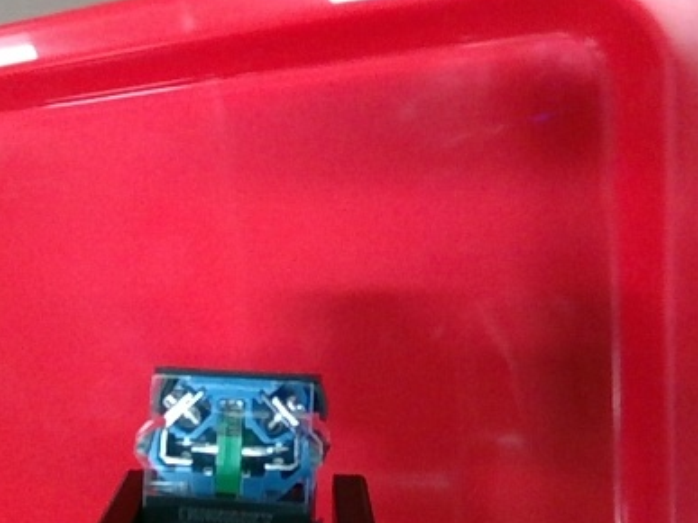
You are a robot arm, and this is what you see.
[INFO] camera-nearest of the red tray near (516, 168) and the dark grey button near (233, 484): The dark grey button.
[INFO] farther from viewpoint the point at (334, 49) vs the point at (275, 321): The point at (275, 321).
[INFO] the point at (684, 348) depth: 0.167 m.
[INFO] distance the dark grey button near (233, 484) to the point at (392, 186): 0.099 m.
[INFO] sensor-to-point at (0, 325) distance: 0.257 m.
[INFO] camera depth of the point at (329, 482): 0.232 m.
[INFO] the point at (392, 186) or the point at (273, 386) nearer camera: The point at (273, 386).
